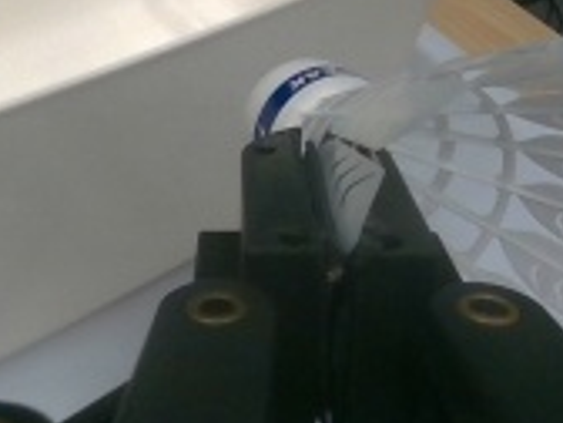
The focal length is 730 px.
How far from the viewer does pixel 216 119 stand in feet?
0.77

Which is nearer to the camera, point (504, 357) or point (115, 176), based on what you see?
point (504, 357)

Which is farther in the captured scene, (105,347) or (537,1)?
(537,1)

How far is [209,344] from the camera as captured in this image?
2.70 inches

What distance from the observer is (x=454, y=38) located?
1.560 ft

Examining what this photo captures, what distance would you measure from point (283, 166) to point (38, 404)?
209 millimetres

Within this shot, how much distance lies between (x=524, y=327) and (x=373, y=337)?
0.053 ft

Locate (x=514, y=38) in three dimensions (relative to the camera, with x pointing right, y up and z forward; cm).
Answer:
(15.4, 11.5, 48.5)

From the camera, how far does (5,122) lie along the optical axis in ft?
0.57

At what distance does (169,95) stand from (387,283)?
0.14m

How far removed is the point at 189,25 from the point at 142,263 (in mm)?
178

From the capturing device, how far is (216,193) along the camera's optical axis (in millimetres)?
277

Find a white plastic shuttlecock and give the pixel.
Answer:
(547, 162)

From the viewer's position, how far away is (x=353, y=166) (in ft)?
0.36

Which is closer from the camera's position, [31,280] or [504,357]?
[504,357]

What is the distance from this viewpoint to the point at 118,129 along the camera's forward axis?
20.4cm

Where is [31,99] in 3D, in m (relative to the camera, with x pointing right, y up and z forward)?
(-0.061, 0.027, 0.173)

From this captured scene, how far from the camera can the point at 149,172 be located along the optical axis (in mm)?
234
